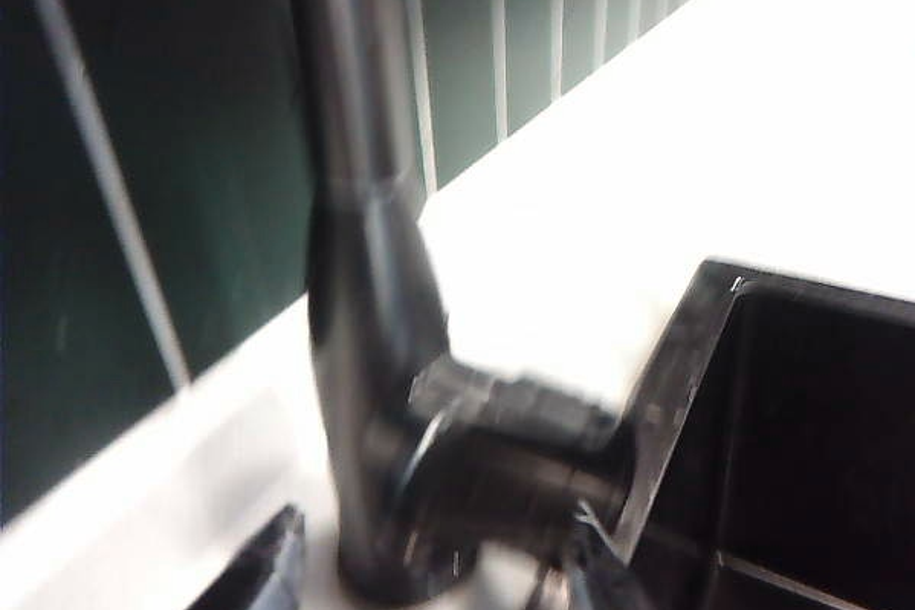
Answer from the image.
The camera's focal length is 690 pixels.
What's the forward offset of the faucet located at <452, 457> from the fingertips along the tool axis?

Around 2.5 inches forward.

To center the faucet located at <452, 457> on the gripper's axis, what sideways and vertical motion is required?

Move 0.2 inches left and 2.0 inches down.

